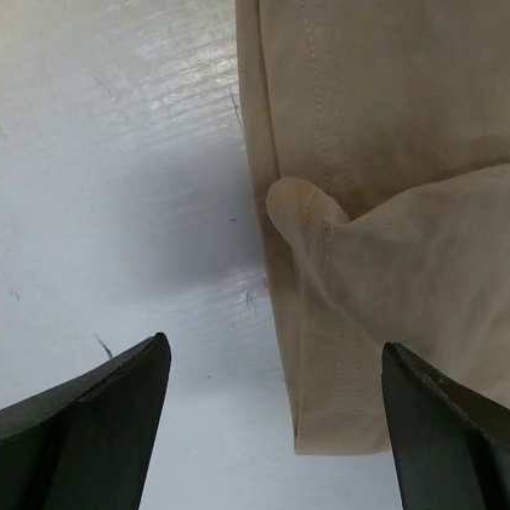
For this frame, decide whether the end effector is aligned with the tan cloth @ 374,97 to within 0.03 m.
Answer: No.
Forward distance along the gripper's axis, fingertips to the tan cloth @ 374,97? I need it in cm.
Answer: Around 6.1 cm to go.
